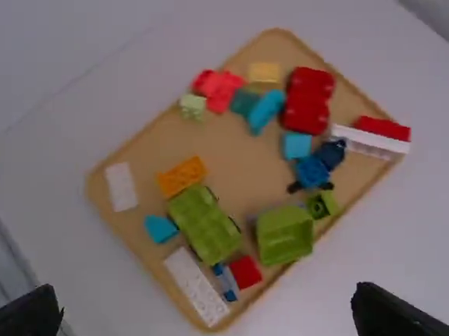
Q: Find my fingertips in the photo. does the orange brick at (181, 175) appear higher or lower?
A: In the photo, the orange brick at (181, 175) appears higher than the fingertips.
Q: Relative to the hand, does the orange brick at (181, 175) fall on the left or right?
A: Looks like left.
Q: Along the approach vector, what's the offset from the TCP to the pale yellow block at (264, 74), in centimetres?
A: It's 38.8 centimetres.
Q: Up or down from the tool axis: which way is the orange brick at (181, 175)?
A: It's down.
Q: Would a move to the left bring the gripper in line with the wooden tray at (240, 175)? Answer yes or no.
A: No.
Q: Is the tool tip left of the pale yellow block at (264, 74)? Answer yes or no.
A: Yes.
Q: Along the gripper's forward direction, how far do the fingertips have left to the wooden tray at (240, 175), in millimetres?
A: 307 millimetres ahead.
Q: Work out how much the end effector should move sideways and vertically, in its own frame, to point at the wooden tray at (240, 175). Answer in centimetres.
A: Move 4.5 centimetres right and 9.1 centimetres down.
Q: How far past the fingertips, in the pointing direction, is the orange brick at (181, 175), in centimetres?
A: Still 28.9 centimetres.
